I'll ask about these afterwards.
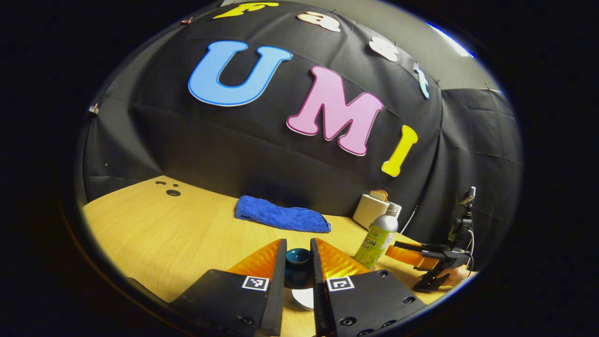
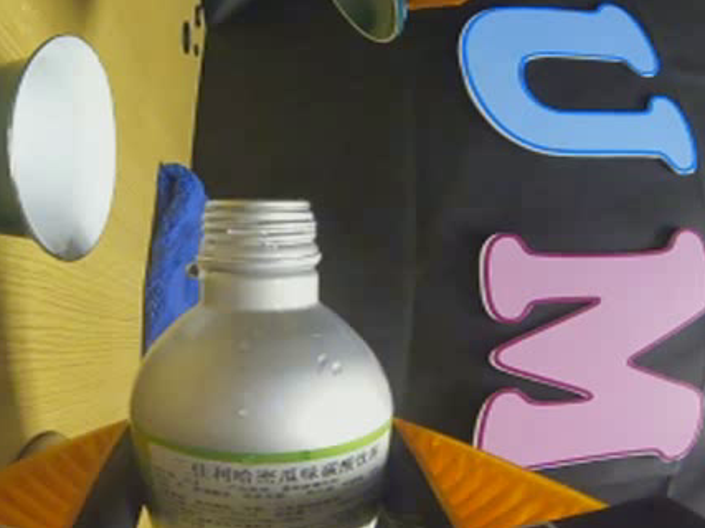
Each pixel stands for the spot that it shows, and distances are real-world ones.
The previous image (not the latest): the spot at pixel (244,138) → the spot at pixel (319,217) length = 16.9 inches
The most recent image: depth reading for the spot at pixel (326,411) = 4.3 inches
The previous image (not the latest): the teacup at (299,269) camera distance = 3.9 inches
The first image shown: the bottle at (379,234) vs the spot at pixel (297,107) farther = the spot at pixel (297,107)
